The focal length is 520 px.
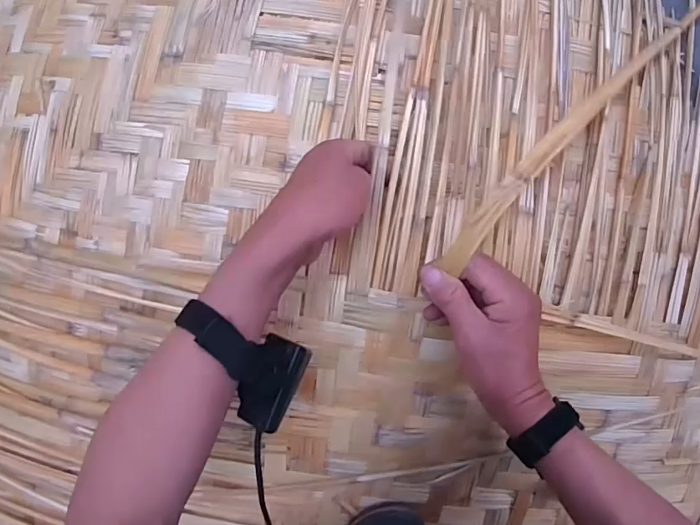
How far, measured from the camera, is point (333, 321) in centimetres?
45.2

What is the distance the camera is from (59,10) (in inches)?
17.87

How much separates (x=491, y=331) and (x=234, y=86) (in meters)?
0.319

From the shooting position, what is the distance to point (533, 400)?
34.7 centimetres

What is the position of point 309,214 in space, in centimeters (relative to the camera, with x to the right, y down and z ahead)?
(-2.7, -3.2, 34.1)

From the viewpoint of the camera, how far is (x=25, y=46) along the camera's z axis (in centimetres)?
45.6

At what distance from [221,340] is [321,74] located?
276 millimetres

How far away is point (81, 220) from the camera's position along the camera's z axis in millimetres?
471

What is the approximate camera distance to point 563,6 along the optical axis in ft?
1.443

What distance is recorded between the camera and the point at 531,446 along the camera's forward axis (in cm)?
33.7

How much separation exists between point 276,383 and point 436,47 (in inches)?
12.43

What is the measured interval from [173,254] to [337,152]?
19.7 cm

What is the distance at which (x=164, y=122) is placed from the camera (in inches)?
18.23

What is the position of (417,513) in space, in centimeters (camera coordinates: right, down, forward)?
(6.2, 25.2, 46.9)

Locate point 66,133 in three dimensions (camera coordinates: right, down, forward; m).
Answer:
(-0.299, -0.129, 0.465)

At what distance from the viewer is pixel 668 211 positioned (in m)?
0.454
